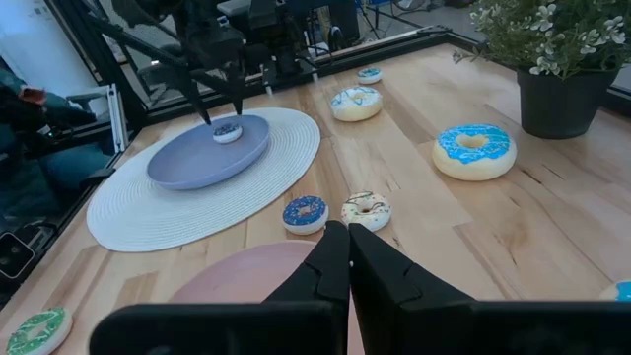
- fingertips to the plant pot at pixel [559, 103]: 0.34 meters
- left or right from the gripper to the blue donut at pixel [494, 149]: Right
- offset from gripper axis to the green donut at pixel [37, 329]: 0.26 meters left, 0.17 meters down
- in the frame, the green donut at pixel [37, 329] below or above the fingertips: Below
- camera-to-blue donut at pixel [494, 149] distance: 0.32 meters
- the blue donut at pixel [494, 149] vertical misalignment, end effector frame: 0.03 meters down
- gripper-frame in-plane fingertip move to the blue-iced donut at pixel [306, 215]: 0.02 meters left, 0.09 meters down
